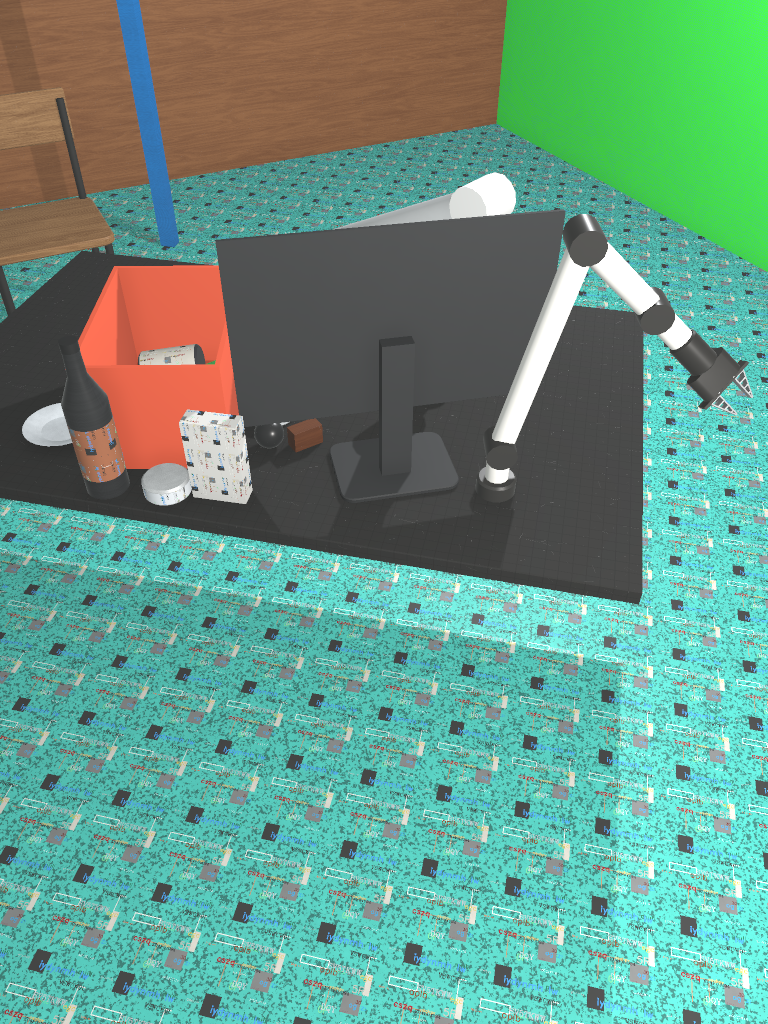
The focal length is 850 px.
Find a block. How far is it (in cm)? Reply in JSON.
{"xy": [305, 434], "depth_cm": 160.3}
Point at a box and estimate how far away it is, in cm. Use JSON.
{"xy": [216, 456], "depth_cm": 144.3}
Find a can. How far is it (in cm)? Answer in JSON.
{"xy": [166, 484], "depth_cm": 149.2}
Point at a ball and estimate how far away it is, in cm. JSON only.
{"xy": [269, 435], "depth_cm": 158.7}
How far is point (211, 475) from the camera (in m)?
1.475
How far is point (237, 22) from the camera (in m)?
4.291
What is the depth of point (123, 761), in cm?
196.9
